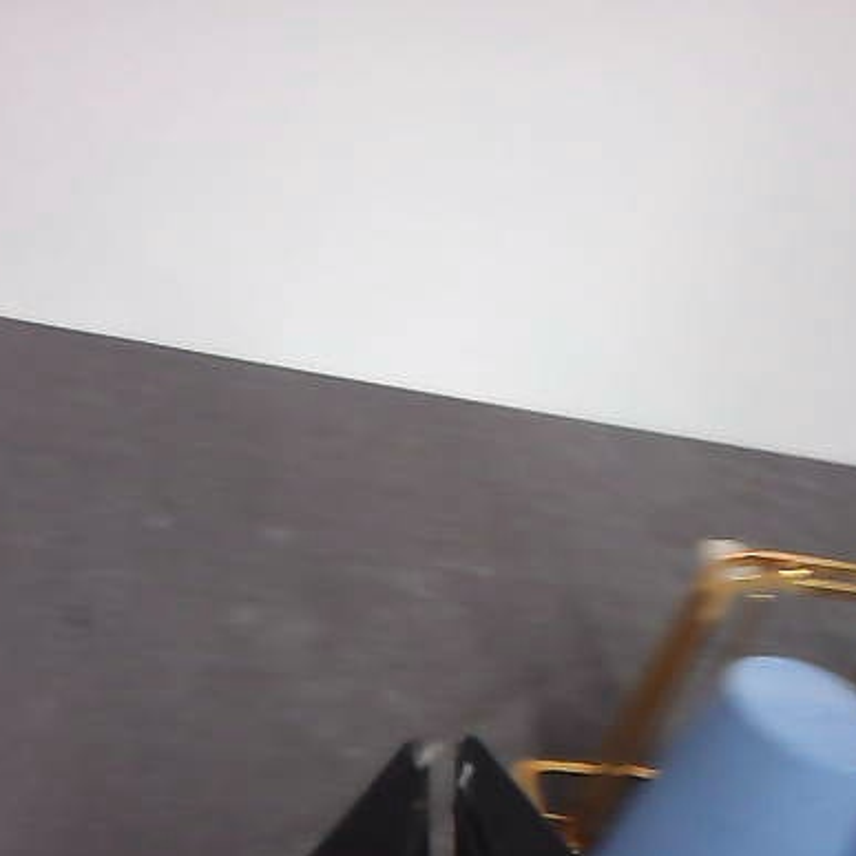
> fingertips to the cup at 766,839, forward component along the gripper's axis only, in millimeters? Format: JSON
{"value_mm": 122}
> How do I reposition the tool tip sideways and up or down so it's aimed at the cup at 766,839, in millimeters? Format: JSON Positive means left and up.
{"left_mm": -87, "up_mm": -103}
